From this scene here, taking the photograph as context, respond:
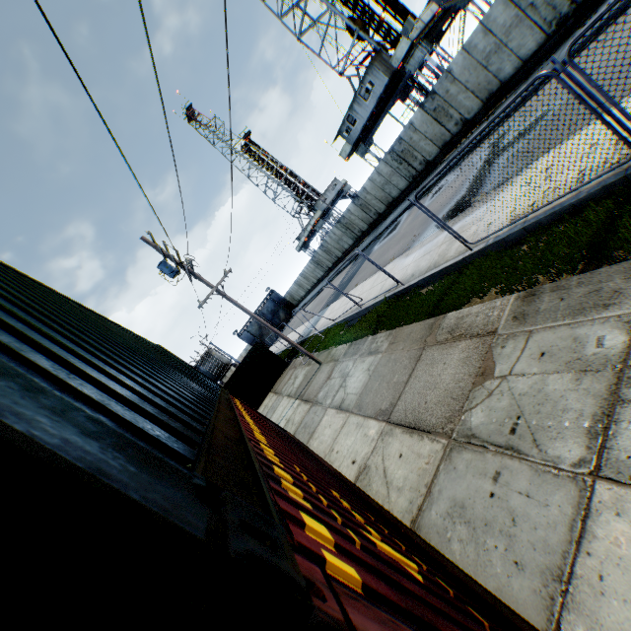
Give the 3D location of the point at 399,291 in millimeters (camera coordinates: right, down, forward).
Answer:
(3154, -904, 11805)

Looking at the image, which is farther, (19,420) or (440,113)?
(440,113)

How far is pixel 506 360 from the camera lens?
485 cm

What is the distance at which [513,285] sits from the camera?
6094 millimetres

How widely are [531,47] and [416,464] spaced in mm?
19481

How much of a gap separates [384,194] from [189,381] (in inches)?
1032

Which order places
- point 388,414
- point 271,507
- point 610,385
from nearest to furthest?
point 271,507 → point 610,385 → point 388,414

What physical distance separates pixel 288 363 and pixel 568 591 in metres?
22.3

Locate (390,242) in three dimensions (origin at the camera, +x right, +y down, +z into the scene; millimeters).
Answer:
(4905, -4776, 20516)

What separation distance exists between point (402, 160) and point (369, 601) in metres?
26.2

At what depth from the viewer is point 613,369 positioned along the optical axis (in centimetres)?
341

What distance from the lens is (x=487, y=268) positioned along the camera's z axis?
24.1 ft

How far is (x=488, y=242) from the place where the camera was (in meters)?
7.89

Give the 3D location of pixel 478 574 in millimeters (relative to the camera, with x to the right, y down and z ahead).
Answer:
(1702, 2700, 3291)

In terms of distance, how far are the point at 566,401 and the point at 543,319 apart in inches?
59.4

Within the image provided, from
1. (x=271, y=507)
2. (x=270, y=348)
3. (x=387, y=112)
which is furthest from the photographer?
(x=270, y=348)

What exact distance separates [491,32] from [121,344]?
817 inches

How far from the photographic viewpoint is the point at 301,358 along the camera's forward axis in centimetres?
2058

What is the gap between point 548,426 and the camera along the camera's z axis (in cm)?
363

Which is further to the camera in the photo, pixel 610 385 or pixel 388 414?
pixel 388 414

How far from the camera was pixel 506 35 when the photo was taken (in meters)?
14.7

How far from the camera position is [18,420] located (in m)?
0.46

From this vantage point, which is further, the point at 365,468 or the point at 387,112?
the point at 387,112
